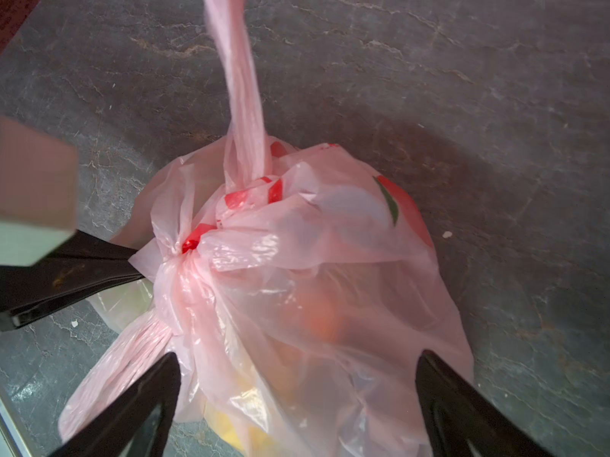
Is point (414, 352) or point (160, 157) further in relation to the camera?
point (160, 157)

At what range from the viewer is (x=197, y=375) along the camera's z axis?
143 mm

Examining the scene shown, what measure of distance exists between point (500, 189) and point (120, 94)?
0.439 m

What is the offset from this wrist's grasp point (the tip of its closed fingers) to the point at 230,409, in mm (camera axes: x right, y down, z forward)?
(-34, 41, 40)

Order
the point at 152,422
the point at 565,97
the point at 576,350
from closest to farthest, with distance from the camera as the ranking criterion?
the point at 152,422 → the point at 576,350 → the point at 565,97

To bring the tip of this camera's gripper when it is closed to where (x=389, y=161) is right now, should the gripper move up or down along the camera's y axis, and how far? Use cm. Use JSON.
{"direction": "up", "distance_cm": 10.8}

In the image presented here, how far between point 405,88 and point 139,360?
30.7cm

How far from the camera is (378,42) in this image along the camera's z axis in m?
0.265

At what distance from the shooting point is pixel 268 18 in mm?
294

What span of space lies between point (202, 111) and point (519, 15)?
32.9 cm

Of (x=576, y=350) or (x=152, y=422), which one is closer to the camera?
(x=152, y=422)

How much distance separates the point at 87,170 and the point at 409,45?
400mm

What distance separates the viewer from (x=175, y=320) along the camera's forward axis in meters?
0.132

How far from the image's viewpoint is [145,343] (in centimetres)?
16.8

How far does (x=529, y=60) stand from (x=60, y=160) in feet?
1.127

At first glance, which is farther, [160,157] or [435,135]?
[160,157]

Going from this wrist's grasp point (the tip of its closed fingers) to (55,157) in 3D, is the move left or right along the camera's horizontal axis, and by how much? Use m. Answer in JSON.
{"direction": "left", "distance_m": 0.072}

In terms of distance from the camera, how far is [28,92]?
354 millimetres

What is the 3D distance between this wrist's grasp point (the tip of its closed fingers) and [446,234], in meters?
0.189

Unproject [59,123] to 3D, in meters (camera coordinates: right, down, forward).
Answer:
(-0.337, -0.135, 0.333)

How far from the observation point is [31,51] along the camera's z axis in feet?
1.202

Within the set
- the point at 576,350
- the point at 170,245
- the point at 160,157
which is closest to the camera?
the point at 170,245

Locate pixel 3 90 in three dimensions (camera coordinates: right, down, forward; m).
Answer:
(-0.461, -0.197, 0.365)

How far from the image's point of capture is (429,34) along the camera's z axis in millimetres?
256

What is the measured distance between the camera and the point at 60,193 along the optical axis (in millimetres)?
73

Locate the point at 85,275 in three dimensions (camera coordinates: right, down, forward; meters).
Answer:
(-0.117, 0.023, 0.132)

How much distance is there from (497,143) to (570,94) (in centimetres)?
6.9
